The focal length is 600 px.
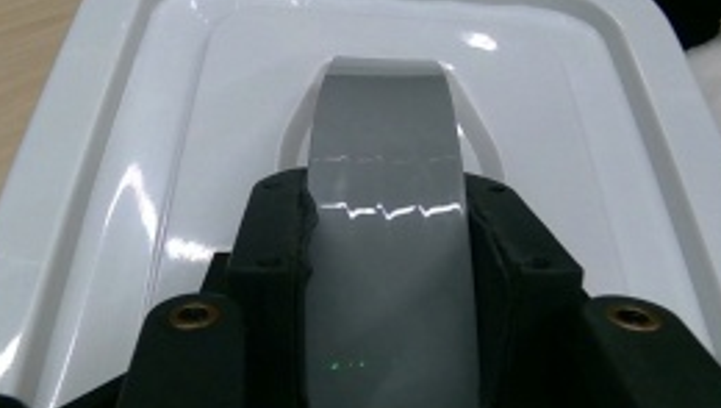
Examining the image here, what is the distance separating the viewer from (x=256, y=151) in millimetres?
142

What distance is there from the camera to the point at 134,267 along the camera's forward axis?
116mm

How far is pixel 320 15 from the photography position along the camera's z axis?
176mm

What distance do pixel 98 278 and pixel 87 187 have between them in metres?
0.022

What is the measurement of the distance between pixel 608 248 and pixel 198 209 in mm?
90

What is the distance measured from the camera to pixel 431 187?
0.097 meters

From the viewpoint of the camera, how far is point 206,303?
72 mm

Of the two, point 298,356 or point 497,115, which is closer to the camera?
point 298,356

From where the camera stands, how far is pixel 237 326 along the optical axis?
0.225ft

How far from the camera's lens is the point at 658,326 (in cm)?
7.1

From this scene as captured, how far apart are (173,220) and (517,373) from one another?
0.254ft

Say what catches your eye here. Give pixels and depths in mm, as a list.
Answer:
- lid (159, 112): 150 mm
- grey handle (386, 278): 90 mm

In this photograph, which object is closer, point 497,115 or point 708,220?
point 708,220

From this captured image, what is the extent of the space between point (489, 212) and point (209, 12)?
118 millimetres

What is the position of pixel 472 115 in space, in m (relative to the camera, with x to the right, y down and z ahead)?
(0.029, -0.023, 0.160)

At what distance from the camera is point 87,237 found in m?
0.119

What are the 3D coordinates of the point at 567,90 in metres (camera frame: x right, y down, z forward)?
(0.057, -0.032, 0.170)

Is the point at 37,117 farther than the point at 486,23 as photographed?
No
